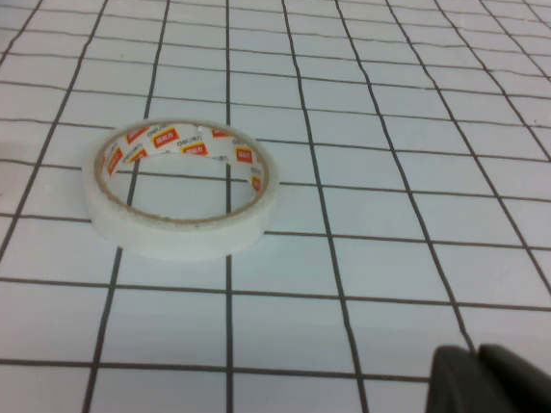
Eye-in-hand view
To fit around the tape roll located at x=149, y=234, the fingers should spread 9 centimetres.
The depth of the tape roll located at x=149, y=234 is 25 centimetres.
